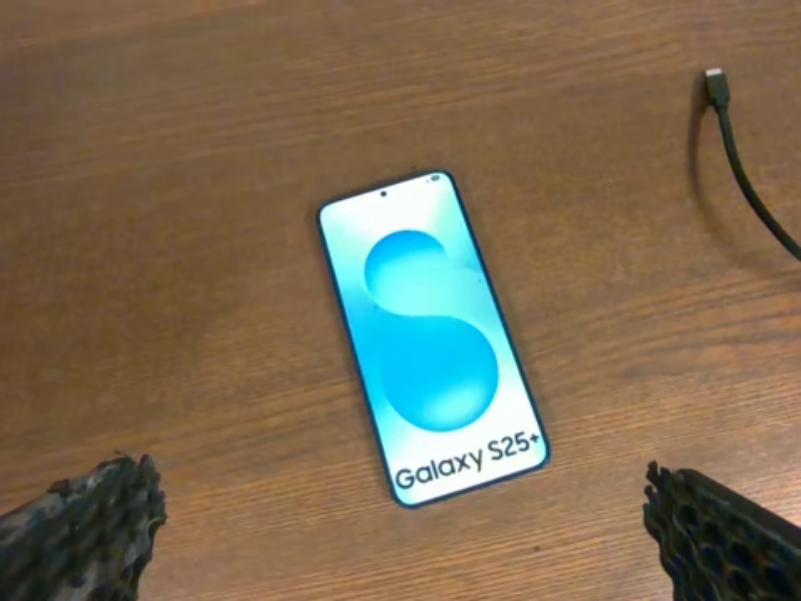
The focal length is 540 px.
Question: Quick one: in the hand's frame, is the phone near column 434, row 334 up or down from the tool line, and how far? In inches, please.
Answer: The up/down move of the end effector in its own frame that lines it up with the phone near column 434, row 334 is 2.3 inches down.

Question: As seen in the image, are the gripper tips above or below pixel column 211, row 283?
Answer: The gripper tips appear below pixel column 211, row 283 in the image.

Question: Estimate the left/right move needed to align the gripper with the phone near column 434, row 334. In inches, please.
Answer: Measured left/right from the fingertips, the phone near column 434, row 334 sits 0.4 inches right.

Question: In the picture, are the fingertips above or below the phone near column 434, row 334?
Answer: In the picture, the fingertips are below the phone near column 434, row 334.

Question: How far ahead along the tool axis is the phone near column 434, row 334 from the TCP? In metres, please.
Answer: Ignoring sideways offset, the phone near column 434, row 334 is ahead of the fingertips along the tool axis by 0.160 metres.

